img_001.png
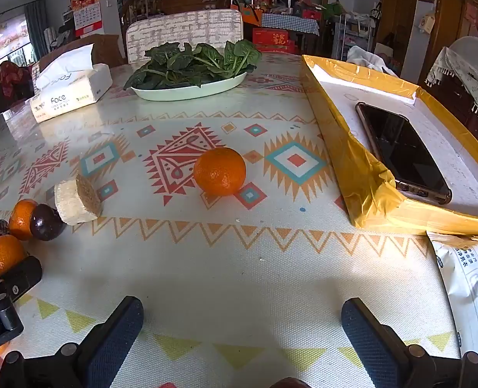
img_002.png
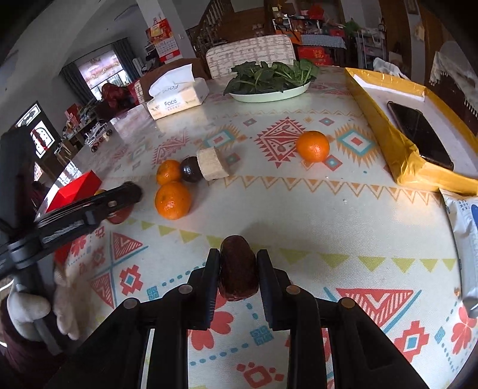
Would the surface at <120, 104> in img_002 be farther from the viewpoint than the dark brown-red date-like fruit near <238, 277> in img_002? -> Yes.
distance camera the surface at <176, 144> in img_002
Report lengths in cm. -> ~28.2cm.
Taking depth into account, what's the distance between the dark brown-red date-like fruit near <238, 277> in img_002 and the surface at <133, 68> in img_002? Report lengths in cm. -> ~761.0cm.
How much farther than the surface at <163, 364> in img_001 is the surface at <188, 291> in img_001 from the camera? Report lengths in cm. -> ~2.8cm.
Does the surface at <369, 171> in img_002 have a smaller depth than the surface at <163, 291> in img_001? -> No.
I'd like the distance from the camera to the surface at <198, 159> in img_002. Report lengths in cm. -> ~17.8cm.
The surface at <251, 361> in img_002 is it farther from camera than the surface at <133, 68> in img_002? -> No.
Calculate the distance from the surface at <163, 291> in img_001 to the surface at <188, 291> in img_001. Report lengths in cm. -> ~1.4cm.
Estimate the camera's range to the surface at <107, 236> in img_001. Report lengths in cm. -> ~14.1cm.
